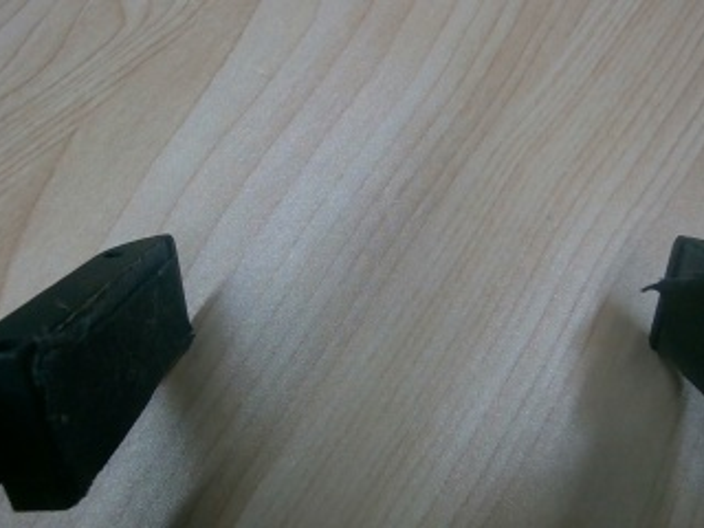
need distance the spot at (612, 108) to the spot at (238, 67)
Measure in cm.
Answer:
Around 9.5cm, point to point.
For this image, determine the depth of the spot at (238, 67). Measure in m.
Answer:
It's roughly 0.125m from the lens.
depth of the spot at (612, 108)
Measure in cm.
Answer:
Close to 11.4cm.
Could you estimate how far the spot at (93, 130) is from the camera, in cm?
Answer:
Looks like 11.9cm.
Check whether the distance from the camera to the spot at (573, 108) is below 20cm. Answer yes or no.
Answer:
Yes.
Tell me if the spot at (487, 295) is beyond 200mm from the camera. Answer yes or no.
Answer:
No.
